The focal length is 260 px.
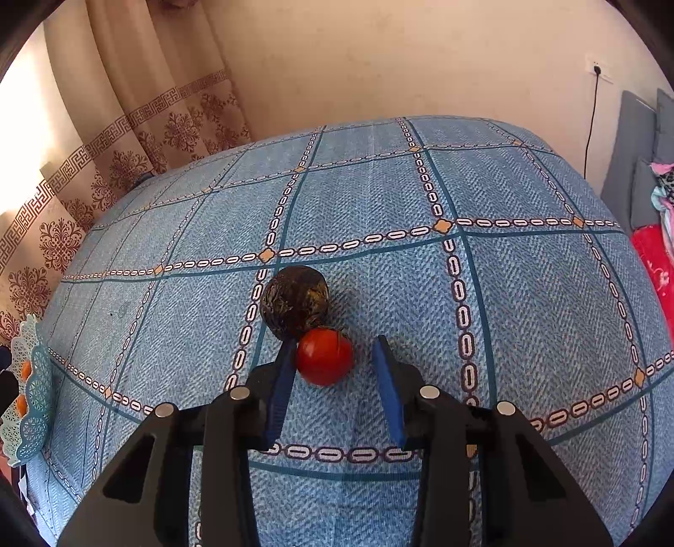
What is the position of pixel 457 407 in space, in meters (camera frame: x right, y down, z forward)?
(0.035, 0.037, 0.061)

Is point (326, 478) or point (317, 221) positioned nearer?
point (326, 478)

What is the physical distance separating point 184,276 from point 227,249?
0.046 meters

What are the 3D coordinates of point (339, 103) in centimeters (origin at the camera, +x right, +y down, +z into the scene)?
(1.8, -65.3, 81.7)

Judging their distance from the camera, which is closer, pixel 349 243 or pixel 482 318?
pixel 482 318

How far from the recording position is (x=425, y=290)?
0.139m

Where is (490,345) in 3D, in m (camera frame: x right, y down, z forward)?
(0.077, 0.034, 0.108)

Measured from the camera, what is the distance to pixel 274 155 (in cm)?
32.3

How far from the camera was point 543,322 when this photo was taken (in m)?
0.105

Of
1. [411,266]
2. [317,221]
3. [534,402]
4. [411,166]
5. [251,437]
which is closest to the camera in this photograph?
[251,437]

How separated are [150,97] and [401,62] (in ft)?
2.667

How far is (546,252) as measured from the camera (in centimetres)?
13.0

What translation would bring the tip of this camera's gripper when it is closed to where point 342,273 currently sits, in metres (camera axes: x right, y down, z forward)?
(0.004, -0.039, 0.034)

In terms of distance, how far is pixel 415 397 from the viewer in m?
0.069

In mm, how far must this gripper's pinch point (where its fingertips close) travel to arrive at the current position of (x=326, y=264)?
62

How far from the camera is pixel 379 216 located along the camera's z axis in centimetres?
18.5

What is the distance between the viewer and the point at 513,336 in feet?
0.353

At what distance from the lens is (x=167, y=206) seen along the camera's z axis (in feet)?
0.970

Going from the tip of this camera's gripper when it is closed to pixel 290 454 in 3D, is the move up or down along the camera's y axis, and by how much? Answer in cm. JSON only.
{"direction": "down", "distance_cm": 5.0}

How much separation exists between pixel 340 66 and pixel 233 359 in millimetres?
979

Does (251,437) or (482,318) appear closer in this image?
(251,437)

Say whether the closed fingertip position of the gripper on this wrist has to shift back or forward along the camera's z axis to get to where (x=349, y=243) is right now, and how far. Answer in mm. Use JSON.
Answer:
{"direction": "forward", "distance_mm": 48}

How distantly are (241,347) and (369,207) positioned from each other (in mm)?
136

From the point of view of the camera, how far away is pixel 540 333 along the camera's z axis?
10.3 centimetres

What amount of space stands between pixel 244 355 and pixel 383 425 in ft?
0.290

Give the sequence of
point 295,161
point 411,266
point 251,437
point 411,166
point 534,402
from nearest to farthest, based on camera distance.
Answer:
point 251,437 < point 534,402 < point 411,266 < point 411,166 < point 295,161

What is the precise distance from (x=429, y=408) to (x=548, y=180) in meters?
0.241
